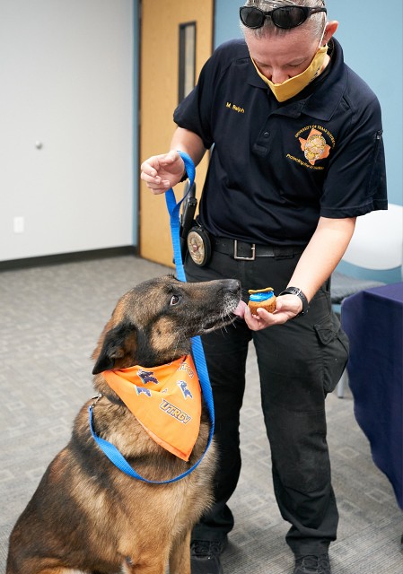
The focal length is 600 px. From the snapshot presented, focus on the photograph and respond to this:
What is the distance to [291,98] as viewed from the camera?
64.9 inches

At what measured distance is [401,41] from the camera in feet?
12.0

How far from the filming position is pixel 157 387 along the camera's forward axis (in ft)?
5.24

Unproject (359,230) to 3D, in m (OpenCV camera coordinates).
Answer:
(0.89, -0.32, 3.37)

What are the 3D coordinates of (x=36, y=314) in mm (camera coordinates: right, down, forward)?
(-1257, 208, 4562)

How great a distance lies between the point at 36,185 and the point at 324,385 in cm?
446

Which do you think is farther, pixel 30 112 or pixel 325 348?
pixel 30 112

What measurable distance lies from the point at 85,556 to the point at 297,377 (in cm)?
79

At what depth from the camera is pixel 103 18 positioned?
18.5 feet

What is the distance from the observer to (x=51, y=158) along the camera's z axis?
571cm

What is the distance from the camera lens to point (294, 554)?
2102 mm

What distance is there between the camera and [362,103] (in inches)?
64.0

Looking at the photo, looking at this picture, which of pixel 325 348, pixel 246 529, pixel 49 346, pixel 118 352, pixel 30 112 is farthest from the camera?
pixel 30 112

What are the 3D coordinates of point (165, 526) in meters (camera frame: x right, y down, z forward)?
(-0.10, 0.64, 1.60)

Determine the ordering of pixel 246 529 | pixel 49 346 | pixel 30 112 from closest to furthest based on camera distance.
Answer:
pixel 246 529 < pixel 49 346 < pixel 30 112

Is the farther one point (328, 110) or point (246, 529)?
point (246, 529)

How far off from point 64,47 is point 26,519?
4824mm

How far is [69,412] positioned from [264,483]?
111 centimetres

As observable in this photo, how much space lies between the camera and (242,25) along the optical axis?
1.50m

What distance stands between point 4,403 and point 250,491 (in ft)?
4.71

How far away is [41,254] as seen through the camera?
5887mm

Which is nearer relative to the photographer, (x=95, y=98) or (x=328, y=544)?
(x=328, y=544)

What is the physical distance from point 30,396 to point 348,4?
3.16 metres
